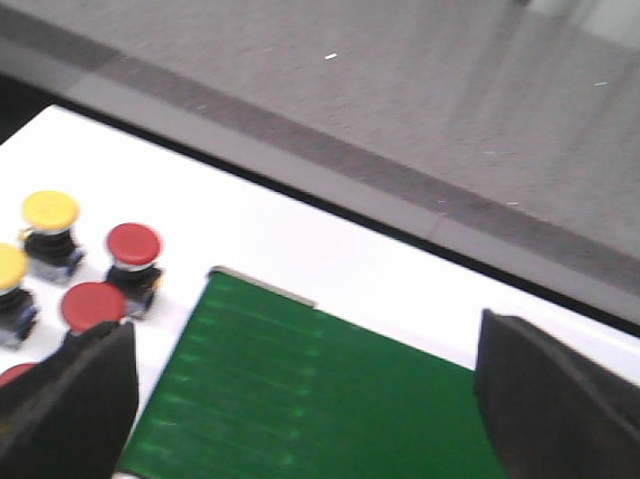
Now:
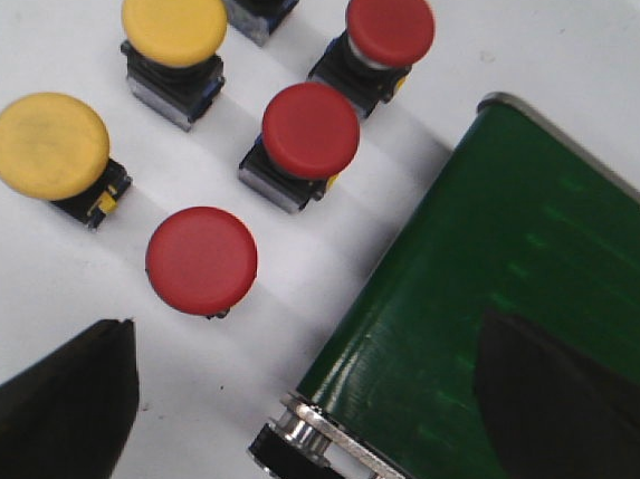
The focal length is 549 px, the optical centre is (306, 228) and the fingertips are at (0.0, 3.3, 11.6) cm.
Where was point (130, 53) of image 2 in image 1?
out of view
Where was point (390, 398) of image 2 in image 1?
[182, 454]
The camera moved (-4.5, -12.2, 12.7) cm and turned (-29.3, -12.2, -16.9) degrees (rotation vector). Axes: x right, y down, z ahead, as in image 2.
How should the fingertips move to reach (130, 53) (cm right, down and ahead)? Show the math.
In image 1: out of view, so can't triangulate
Estimated depth ≈ 23.5 cm
Right of the camera = (x - centre x) × depth / focal length = (130 - 306) × 23.5 / 549 = -7.5 cm
Down from the camera = (y - centre y) × depth / focal length = (53 - 228) × 23.5 / 549 = -7.5 cm
Offset = (right, down, depth) - fingertips = (-7.5, -7.5, 23.5) - (0.0, 3.3, 11.6) = (-7.5, -10.8, 11.9) cm
Between the fingers? no
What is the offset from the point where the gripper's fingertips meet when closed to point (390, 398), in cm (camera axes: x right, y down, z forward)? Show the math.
In image 1: (182, 454)
Lens distortion: small
Without the rotation = (182, 454) rotated by (29.3, 12.2, 16.9) degrees = (290, 137)
Shift in y = 137 - 398 = -261 px
Pixels from centre = 137 - 228 = -91 px
Depth = (focal length × move down - pixels from centre × move ahead) / shift = (549 × (-12.2) - (-91) × 12.7) / (-261) = (-6697.8 - (-1155.7)) / (-261) = -5542.1 / (-261) = 21.2 cm
Right of the camera = (x - centre x) × depth / focal length = (390 - 306) × 21.2 / 549 = 3.2 cm
Down from the camera = (y - centre y) × depth / focal length = (398 - 228) × 21.2 / 549 = 6.6 cm
Offset = (right, down, depth) - fingertips = (3.2, 6.6, 21.2) - (0.0, 3.3, 11.6) = (3.2, 3.3, 9.6) cm
Between the fingers? no
